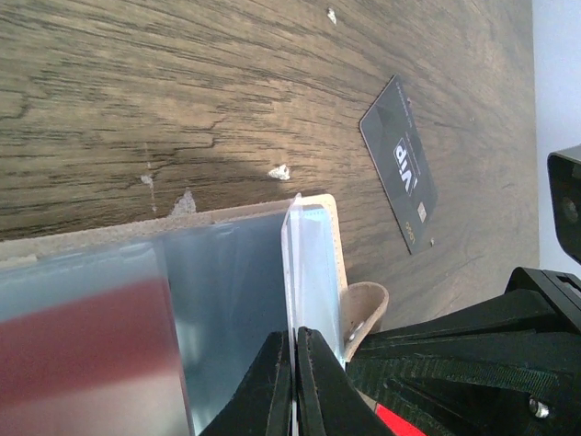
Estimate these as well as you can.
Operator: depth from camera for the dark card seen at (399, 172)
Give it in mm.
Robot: 191 millimetres.
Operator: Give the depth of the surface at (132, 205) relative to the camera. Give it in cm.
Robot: 8.6 centimetres.
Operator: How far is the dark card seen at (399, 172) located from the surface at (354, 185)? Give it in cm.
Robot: 4.5 centimetres.
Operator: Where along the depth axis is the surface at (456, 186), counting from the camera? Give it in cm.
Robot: 26.4 centimetres.
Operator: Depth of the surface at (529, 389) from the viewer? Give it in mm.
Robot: 112 millimetres.
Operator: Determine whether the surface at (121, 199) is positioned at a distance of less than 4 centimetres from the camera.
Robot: No.
